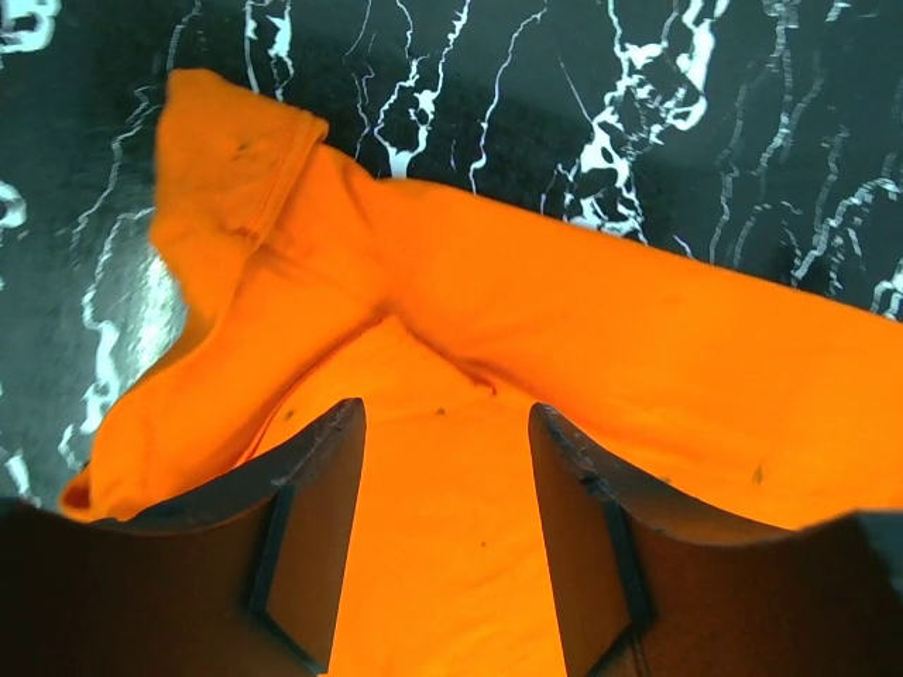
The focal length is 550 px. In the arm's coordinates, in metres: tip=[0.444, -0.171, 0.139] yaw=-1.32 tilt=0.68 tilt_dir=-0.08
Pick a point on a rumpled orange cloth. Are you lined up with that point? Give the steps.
Rumpled orange cloth: pixel (635, 354)
Where the gripper would land if it went straight down: (388, 332)
Offset right in the picture ≈ 0.134 m
Offset up in the picture ≈ -0.019 m
Picture right, in the arm's axes = (cos(yaw), sin(yaw)) = (cos(-1.32), sin(-1.32)) = (0.248, -0.969)
Picture up, in the arm's axes = (-sin(yaw), cos(yaw)) = (0.969, 0.248)
Move = offset right * picture right + offset up * picture up = 0.134 * (0.248, -0.969) + (-0.019) * (0.969, 0.248) = (0.015, -0.135) m
Goal = tip + move = (0.444, -0.171) + (0.015, -0.135) = (0.459, -0.306) m
Length of the move = sqrt(0.015^2 + (-0.135)^2) = 0.136 m
Lined up (within 0.02 m)? 0.136 >= 0.02, so no
